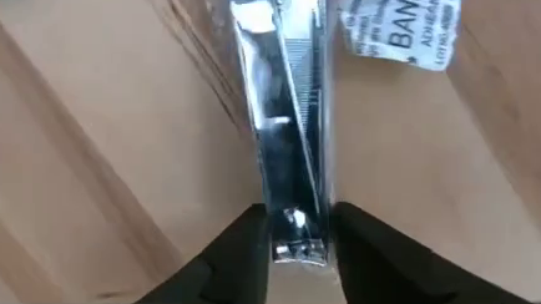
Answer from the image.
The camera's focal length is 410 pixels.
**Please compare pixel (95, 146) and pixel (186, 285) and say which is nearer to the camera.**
pixel (186, 285)

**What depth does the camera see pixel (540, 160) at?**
0.089 meters

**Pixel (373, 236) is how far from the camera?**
0.083 meters

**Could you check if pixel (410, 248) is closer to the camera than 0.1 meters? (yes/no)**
yes

